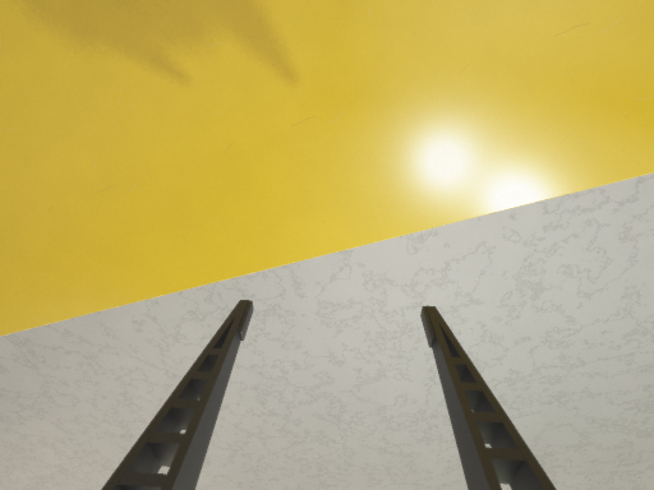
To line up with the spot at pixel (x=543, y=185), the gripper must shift right.
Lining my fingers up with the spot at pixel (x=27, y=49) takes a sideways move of 215 millimetres to the left.
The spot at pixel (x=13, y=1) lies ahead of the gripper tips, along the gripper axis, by 159 millimetres.
